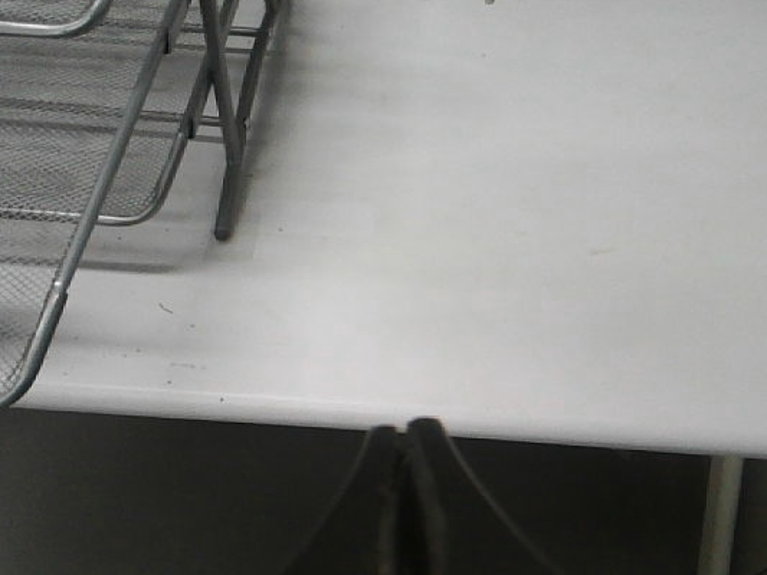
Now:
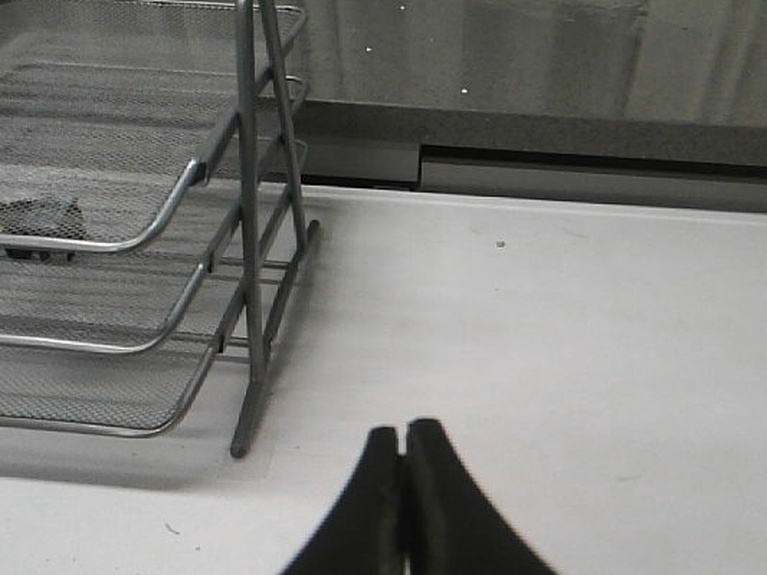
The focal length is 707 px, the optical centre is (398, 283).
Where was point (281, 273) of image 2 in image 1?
[250, 41]
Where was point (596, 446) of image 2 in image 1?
[573, 221]
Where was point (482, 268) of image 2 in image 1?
[468, 30]
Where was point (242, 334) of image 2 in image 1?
[213, 113]
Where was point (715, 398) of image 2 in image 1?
[697, 170]
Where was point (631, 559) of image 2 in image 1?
[596, 326]
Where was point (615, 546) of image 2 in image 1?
[582, 315]
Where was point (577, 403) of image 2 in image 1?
[558, 178]
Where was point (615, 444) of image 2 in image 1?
[592, 219]
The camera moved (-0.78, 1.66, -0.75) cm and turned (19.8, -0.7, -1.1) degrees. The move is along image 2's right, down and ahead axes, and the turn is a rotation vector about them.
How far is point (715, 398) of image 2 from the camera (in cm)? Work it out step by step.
Same point in image 1: (697, 170)
Lens distortion: small
Without the rotation = (697, 170) rotated by (-19.8, 0.7, 1.1) degrees = (709, 423)
Disparity in y = 423 − 398 = 25 px
Pixels from centre = 423 − 283 = 140 px
Depth = (focal length × move down − pixels from centre × move ahead) / disparity = (707 × 1.66 − 140 × (-0.75)) / 25 = (1173.62 − (-105)) / 25 = 1278.62 / 25 = 51.1 cm
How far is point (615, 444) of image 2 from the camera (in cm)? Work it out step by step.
Same point in image 1: (592, 219)
Lens distortion: small
Without the rotation = (592, 219) rotated by (-19.8, 0.7, 1.1) degrees = (606, 472)
Disparity in y = 472 − 444 = 28 px
Pixels from centre = 472 − 283 = 189 px
Depth = (focal length × move down − pixels from centre × move ahead) / disparity = (707 × 1.66 − 189 × (-0.75)) / 28 = (1173.62 − (-141.75)) / 28 = 1315.37 / 28 = 47.0 cm
